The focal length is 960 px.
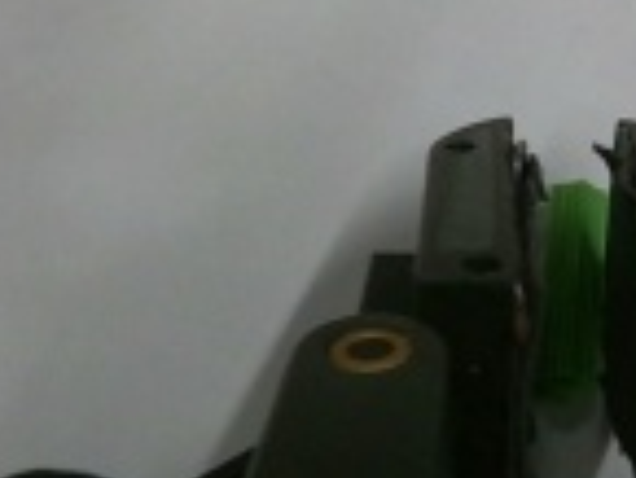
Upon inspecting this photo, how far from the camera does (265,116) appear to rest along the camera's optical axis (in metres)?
0.117

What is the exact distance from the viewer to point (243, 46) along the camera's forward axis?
121 millimetres

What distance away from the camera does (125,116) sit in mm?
117

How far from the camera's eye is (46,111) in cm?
11.7

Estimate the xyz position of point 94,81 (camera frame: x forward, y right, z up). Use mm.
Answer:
(119, -26, 19)

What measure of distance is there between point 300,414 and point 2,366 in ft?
0.172

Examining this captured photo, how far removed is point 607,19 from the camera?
12.3 centimetres

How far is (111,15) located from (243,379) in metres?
0.050

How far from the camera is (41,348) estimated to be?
10.6 centimetres

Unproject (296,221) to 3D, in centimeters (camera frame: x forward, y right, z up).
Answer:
(11.2, -0.2, 0.2)

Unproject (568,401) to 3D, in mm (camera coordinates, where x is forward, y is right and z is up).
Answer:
(94, 25, -16)

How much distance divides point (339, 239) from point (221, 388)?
2.1 centimetres

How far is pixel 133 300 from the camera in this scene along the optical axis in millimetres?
108

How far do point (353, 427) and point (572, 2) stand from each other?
0.274 feet

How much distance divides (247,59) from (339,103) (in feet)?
0.042

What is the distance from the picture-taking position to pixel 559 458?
0.330ft

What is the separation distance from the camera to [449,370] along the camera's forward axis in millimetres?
68

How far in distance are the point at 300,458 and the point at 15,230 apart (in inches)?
2.45
